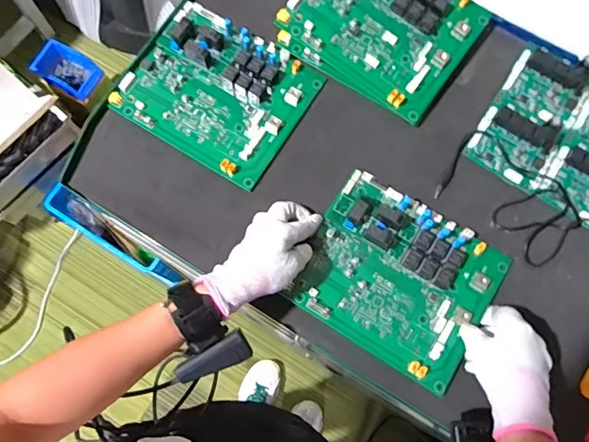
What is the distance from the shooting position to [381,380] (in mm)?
473

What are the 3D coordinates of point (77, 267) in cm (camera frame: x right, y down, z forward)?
(-66.7, 14.3, 136.8)

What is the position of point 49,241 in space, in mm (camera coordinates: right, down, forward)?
(-747, 65, 1362)

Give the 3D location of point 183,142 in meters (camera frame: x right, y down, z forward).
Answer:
(-0.130, -0.091, 0.532)

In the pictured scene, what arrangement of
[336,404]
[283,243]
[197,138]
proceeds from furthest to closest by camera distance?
1. [336,404]
2. [197,138]
3. [283,243]

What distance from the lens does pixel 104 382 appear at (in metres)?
0.346

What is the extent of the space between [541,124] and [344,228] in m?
0.265

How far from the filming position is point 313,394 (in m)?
1.239

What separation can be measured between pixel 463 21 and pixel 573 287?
0.333m

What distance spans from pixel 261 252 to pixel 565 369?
34.9 cm

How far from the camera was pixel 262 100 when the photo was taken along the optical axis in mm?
547

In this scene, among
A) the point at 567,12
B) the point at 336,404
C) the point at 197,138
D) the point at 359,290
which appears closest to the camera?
the point at 359,290

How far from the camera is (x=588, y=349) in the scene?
0.482 metres

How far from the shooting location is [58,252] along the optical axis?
1.339m

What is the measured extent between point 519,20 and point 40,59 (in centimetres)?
116.1

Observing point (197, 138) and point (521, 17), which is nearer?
point (197, 138)

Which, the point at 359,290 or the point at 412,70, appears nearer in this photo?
the point at 359,290

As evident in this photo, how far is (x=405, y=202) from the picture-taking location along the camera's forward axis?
20.29 inches

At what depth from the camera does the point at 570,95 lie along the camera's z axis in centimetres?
56.3

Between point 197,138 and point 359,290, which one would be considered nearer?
point 359,290

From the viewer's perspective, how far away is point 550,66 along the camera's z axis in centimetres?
56.7

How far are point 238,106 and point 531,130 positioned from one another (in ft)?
1.125

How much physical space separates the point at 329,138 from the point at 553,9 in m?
0.623
